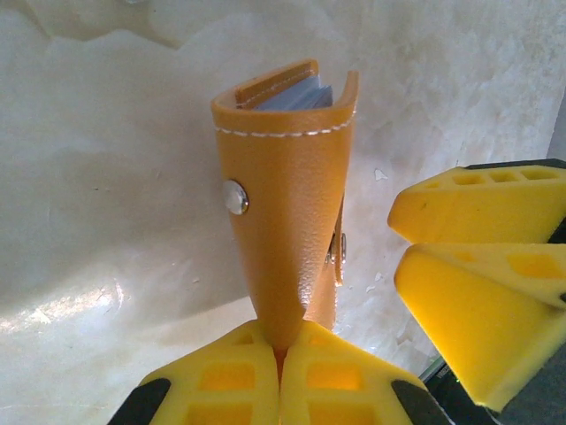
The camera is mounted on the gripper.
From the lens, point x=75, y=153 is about 9.6 cm away.
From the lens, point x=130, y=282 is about 11.6 cm away.
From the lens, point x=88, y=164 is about 9.9 cm away.
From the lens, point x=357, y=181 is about 19.1 cm away.
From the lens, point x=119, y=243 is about 11.1 cm away.
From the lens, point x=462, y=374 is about 8.4 cm away.
